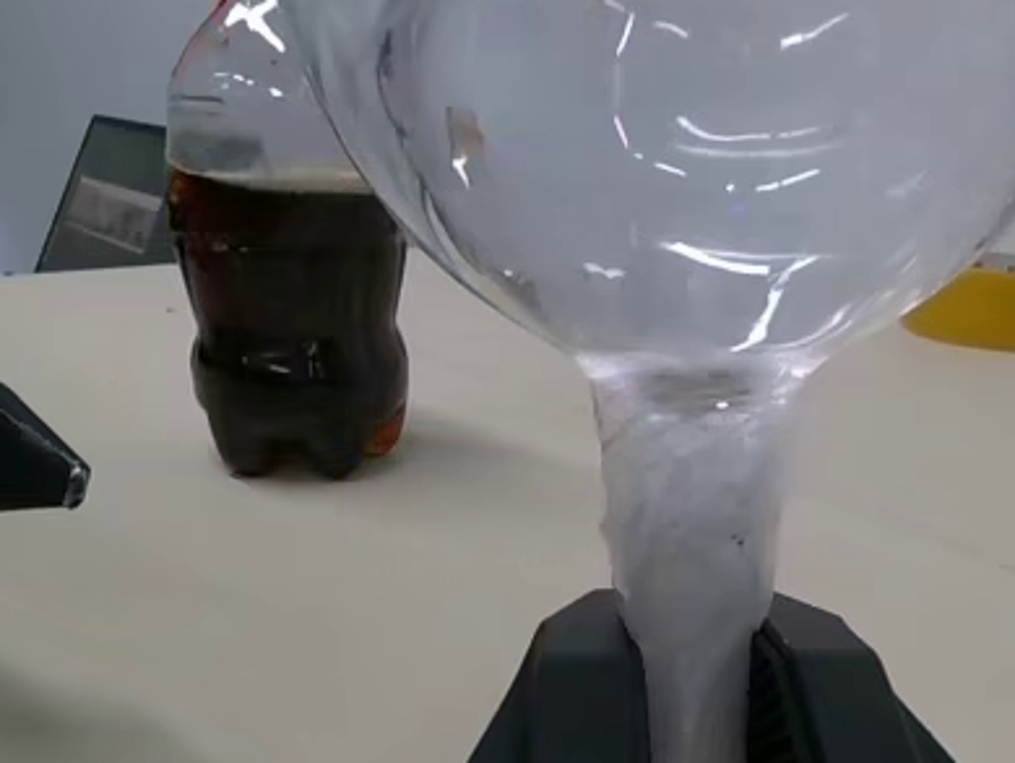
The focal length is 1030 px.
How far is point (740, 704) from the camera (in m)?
0.08
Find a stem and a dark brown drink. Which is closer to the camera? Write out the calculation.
Stem: at (690, 438), depth ≈ 8.1 cm
Dark brown drink: at (290, 264), depth ≈ 27.9 cm
Comparison: 8.1 < 27.9
Closer to the camera: stem
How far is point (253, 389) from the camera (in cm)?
29.2
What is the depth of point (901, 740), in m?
0.07
